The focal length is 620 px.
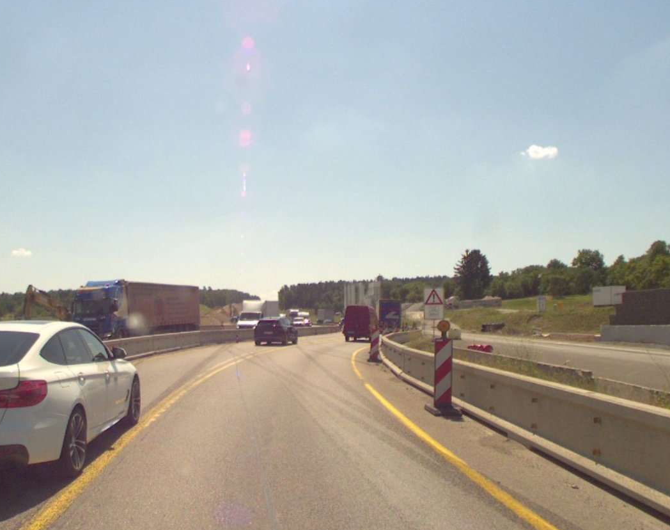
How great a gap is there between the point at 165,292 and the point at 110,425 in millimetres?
36570

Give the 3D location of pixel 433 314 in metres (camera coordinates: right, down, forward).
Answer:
(5.74, 3.18, 40.56)

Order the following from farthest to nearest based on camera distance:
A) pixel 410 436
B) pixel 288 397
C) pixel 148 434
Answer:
pixel 288 397
pixel 410 436
pixel 148 434

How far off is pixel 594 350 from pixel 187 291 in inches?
1210

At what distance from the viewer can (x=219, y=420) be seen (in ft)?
29.4

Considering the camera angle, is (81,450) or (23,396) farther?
(81,450)

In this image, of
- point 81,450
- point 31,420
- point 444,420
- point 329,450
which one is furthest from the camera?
point 444,420

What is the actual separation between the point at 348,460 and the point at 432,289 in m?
34.6

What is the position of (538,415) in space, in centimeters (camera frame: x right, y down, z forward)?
(230, 177, 768)

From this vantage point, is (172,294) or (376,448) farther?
(172,294)

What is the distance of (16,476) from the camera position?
415cm

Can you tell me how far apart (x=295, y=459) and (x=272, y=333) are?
26895mm

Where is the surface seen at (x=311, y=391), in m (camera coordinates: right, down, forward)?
(-0.59, 2.62, 12.92)

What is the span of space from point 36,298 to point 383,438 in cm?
4803

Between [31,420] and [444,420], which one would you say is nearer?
[31,420]

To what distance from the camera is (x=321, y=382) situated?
48.6ft

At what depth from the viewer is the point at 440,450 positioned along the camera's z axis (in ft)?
24.3

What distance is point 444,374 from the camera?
34.3ft

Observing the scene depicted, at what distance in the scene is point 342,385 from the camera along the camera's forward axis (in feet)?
47.5

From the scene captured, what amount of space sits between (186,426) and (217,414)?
1.17 metres

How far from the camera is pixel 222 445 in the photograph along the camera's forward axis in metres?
7.20

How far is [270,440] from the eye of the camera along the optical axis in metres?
7.69

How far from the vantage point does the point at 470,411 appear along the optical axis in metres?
9.99
